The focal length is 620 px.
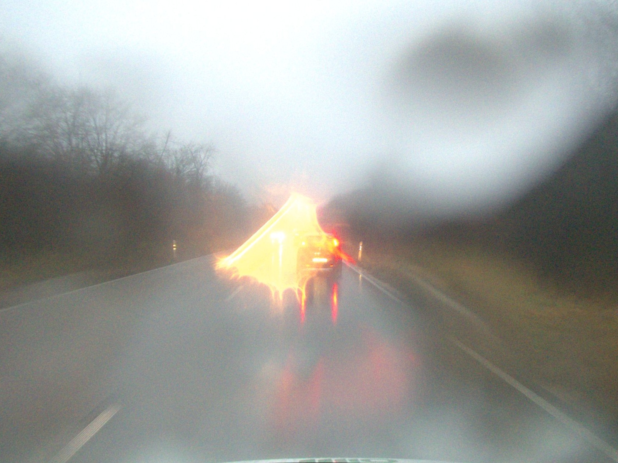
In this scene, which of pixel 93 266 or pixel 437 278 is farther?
pixel 93 266

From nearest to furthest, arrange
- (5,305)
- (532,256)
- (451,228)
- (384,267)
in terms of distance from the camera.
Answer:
(5,305) → (532,256) → (384,267) → (451,228)

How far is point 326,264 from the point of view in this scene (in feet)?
71.8

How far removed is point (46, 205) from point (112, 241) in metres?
8.38

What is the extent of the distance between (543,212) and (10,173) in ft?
64.2

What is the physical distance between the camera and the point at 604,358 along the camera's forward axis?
715 centimetres

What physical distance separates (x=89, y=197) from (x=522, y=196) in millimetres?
20652

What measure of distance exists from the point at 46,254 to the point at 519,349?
66.6 feet

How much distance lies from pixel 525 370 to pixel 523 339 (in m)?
1.67

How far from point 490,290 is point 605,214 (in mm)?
3831

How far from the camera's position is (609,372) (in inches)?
256

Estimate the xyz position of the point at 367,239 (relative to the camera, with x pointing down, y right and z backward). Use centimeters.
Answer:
(36, 296, -3150)

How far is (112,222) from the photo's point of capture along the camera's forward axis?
112ft

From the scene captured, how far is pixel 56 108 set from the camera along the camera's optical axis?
25980mm

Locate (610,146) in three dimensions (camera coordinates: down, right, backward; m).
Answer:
(-2.32, 8.60, -17.64)

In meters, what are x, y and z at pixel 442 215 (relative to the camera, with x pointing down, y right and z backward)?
(-0.73, 6.40, -29.82)

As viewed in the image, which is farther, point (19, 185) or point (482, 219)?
point (482, 219)

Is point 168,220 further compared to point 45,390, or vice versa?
point 168,220

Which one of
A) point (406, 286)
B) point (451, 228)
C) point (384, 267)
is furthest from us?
point (451, 228)

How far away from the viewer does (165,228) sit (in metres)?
44.5

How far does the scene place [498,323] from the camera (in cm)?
977

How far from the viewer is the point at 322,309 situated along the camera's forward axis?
21.9m

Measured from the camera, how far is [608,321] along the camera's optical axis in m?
10.9
